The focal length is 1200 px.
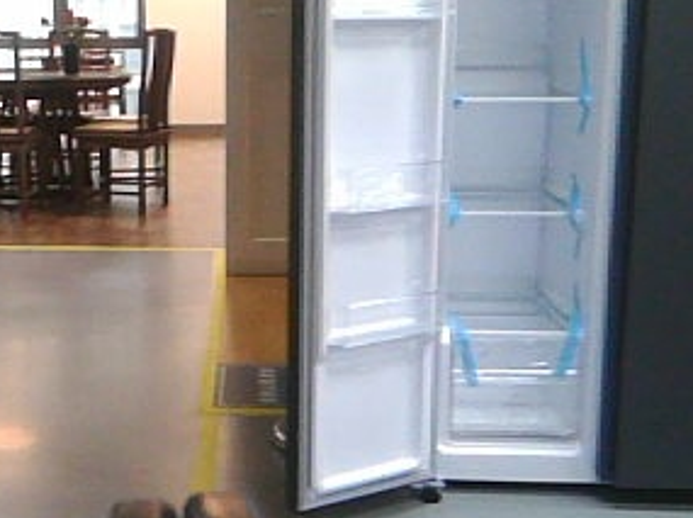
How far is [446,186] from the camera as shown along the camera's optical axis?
251.9 cm

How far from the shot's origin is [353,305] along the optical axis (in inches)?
97.08

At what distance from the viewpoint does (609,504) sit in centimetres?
272.8

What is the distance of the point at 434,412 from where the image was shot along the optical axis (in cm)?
265.7

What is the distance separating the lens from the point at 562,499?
2.734 meters

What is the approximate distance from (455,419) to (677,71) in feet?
2.891

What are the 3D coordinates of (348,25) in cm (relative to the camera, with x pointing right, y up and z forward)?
(0.2, 44.7, 234.2)

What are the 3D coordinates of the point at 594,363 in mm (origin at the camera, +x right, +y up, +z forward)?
(536, -231, 2762)

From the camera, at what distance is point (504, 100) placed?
3.077 m

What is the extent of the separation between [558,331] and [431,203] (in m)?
0.624

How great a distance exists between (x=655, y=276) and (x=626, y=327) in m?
0.122

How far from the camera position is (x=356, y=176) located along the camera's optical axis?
2.420 m

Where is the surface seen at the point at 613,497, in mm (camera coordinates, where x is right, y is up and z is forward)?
(577, -524, 2762)

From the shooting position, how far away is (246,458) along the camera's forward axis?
9.541 feet

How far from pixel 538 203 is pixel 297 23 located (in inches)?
41.72

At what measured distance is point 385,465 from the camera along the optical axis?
8.545 feet

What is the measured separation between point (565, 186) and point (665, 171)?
14.73 inches

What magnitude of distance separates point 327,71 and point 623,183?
722 mm
